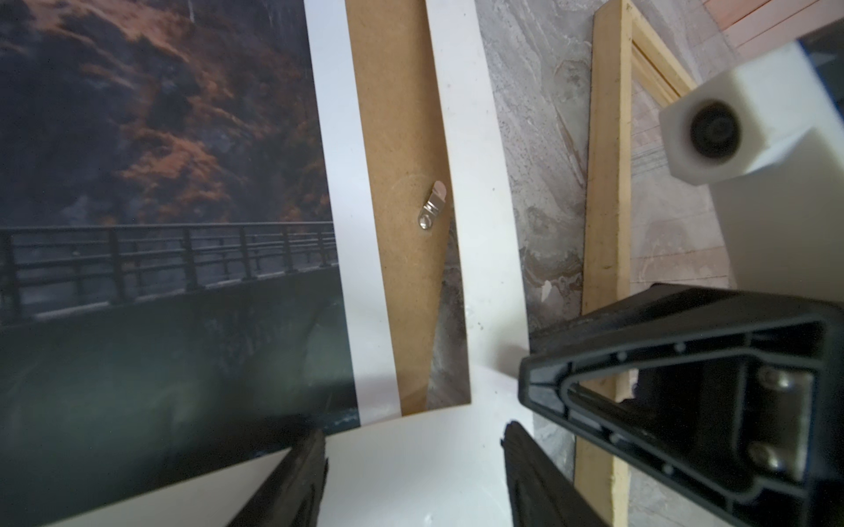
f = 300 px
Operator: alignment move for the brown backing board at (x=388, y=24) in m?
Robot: Left 0.009 m; up 0.121 m
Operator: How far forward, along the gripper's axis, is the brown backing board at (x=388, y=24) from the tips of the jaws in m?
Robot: About 0.102 m
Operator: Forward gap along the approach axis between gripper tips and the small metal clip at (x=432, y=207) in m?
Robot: About 0.070 m
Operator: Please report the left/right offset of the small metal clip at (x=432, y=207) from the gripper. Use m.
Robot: Right 0.010 m
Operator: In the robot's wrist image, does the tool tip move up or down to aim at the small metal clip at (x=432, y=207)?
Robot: Up
